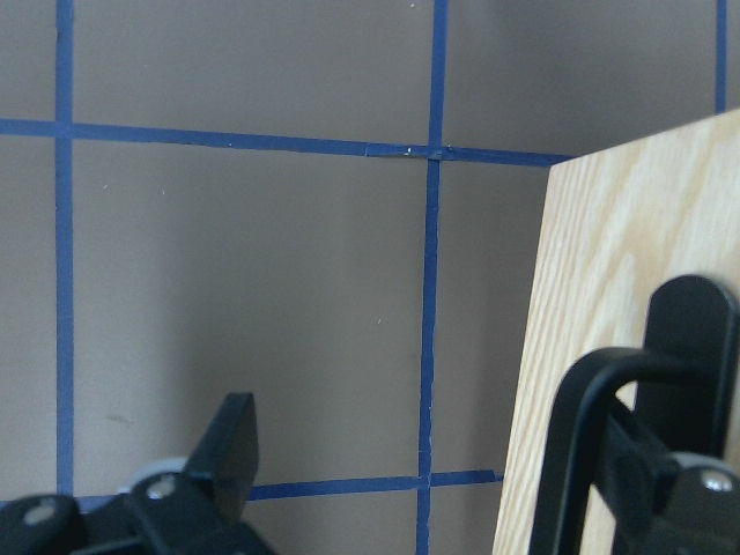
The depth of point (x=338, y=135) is 37.2 cm.
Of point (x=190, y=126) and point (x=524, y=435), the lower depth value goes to point (x=524, y=435).
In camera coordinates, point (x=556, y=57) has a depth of 40.1 cm.
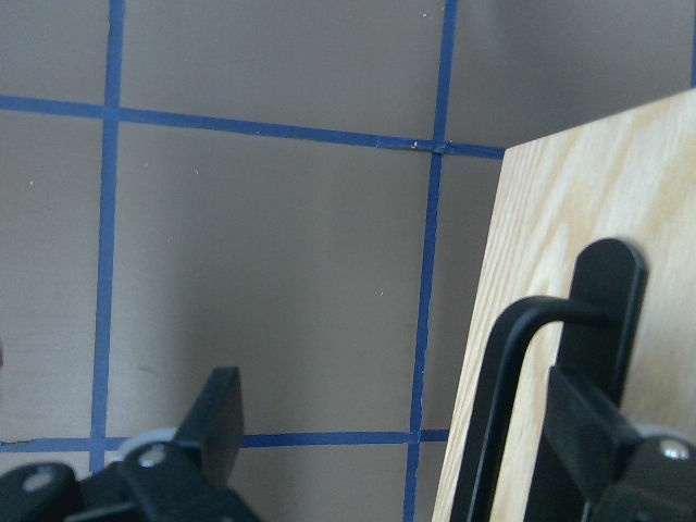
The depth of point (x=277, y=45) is 37.6 cm.
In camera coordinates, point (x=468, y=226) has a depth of 41.5 cm.
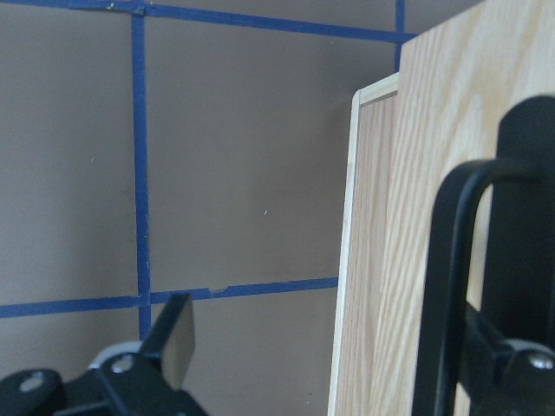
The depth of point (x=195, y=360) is 35.9 cm.
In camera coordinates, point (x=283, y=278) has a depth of 37.6 cm.
